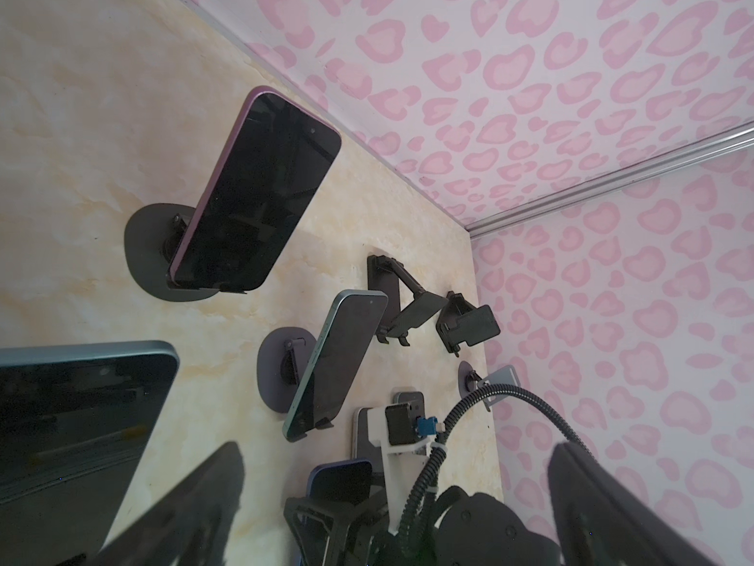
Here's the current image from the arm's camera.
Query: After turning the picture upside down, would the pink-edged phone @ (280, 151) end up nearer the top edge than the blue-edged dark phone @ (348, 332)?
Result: No.
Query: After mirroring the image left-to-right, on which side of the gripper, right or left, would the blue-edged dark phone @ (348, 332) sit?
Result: Right.
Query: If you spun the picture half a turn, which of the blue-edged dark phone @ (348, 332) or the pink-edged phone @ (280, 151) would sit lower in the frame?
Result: The pink-edged phone.
